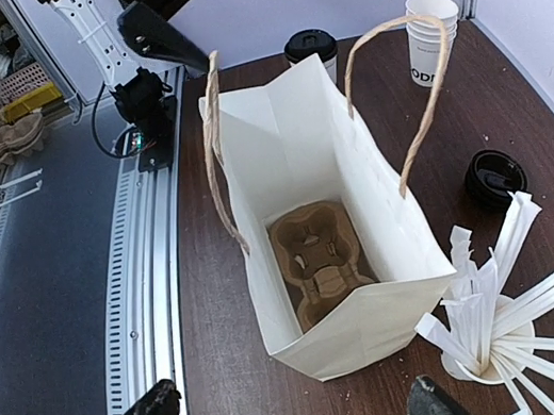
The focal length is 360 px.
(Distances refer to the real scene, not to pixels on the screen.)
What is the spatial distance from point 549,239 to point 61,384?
29.94 inches

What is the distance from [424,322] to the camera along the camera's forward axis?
0.21 meters

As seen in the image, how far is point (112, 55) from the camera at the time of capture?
507 millimetres

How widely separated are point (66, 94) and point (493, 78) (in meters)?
0.97

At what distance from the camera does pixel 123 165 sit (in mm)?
662

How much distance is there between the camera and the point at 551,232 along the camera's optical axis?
416mm

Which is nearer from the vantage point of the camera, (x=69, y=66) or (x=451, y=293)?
(x=451, y=293)

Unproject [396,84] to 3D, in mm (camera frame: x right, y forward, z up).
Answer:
(223, 626, 231)

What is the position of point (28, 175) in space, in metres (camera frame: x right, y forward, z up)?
(-0.603, 0.733, 0.078)

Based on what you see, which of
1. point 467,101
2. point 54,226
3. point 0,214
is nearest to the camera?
point 467,101

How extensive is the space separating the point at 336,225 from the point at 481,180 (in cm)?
20.7

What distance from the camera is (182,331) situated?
1.528 ft

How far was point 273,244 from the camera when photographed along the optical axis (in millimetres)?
469

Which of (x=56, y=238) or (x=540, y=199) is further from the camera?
(x=56, y=238)

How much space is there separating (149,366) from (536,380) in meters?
0.51

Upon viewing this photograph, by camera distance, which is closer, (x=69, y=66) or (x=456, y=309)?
(x=456, y=309)

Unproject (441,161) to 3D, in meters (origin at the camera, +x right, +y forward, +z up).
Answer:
(0.255, 0.518, 0.072)

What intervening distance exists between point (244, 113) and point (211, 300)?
284 millimetres

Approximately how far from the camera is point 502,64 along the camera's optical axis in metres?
0.61

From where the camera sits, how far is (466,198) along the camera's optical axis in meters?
0.48

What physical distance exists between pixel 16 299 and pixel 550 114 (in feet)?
3.48

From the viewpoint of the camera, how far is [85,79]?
76.3 cm

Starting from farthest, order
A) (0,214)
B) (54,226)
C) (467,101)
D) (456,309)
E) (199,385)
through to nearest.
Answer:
(0,214) → (54,226) → (467,101) → (199,385) → (456,309)
